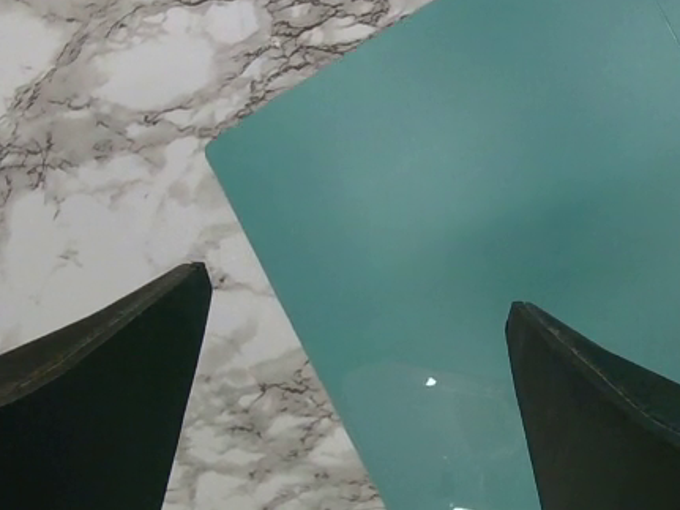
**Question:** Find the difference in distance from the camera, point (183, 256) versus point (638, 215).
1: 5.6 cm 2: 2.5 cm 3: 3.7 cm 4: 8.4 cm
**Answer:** 4

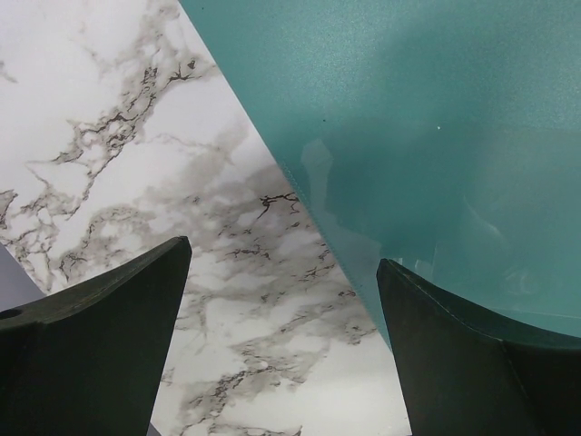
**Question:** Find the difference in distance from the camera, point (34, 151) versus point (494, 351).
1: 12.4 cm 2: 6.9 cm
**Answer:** 1

